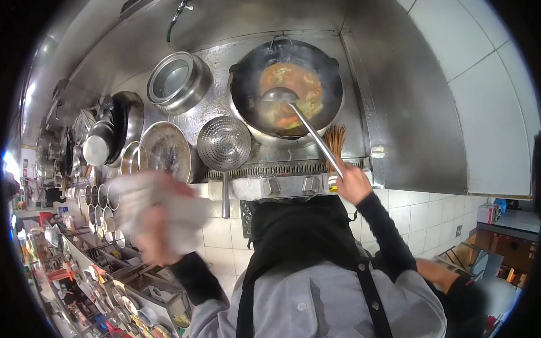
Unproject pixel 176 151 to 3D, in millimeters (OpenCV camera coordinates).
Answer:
(-387, -75, 646)

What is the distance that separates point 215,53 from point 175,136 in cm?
62.4

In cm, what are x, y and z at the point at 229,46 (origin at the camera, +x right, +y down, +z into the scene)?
(-25.4, -74.4, 86.1)

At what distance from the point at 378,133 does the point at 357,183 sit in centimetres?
47.0

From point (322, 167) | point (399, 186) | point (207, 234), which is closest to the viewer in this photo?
point (399, 186)

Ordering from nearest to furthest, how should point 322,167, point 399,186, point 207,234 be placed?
point 399,186 → point 322,167 → point 207,234

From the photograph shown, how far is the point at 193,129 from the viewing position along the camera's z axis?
2.837ft

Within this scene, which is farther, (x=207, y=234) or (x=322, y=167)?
(x=207, y=234)

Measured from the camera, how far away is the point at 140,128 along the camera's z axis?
0.90 m

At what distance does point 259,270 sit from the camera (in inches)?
11.04

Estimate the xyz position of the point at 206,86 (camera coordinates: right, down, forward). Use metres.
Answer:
(-0.356, -0.457, 0.854)

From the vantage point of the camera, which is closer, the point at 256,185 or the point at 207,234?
the point at 256,185

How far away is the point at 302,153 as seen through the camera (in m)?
0.88

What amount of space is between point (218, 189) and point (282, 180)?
28.5 cm

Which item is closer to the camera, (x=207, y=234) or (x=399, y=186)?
(x=399, y=186)

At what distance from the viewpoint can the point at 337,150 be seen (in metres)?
0.69

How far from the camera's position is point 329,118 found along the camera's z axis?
0.62 metres

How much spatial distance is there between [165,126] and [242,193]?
43.6 cm

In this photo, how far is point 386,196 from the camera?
144.2 centimetres

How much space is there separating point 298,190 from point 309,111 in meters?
0.33

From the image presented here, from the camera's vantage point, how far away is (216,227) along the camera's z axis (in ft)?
5.16

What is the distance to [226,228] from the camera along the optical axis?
1.56 m

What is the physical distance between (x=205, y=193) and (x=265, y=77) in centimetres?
60.7
